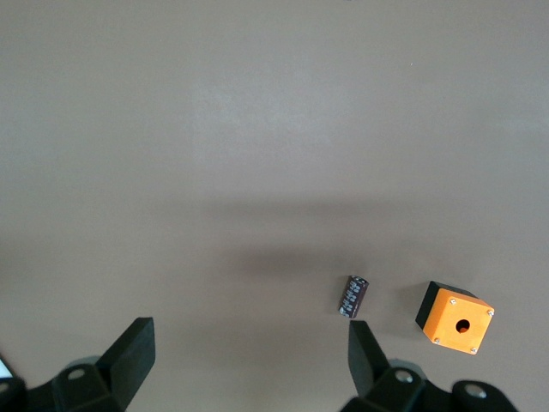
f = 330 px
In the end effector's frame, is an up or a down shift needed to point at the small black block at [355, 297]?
Move the gripper down.
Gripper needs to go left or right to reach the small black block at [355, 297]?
Should be right.
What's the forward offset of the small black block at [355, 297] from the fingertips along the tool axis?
That'd be 0.342 m.
